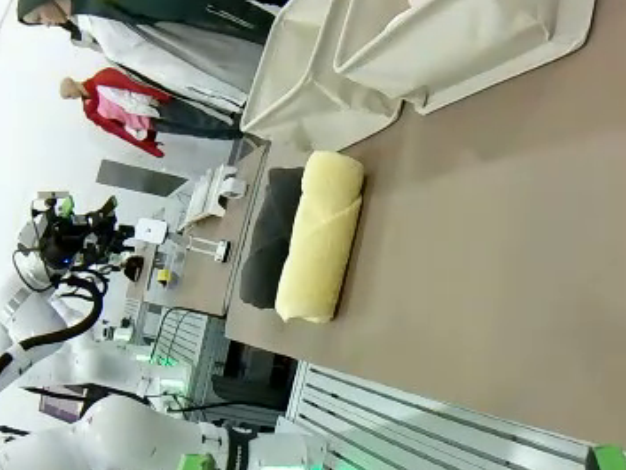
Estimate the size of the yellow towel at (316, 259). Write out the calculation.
Real size ≈ 21.2 cm
Opposite edges: (303, 318), (340, 154)
Apparent size = √((340 - 303)² + (318 - 154)²) = 168 px
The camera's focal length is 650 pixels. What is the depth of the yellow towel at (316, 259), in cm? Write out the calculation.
Distance = focal length · real size / apparent size = 650 · 21.2 / 168 = 82.0 cm
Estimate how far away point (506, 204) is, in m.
0.564
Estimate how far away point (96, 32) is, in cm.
185.9
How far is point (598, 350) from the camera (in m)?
0.435
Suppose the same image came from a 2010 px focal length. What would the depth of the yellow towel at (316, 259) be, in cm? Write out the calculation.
Distance = focal length · real size / apparent size = 2010 · 21.2 / 168 = 253.6 cm
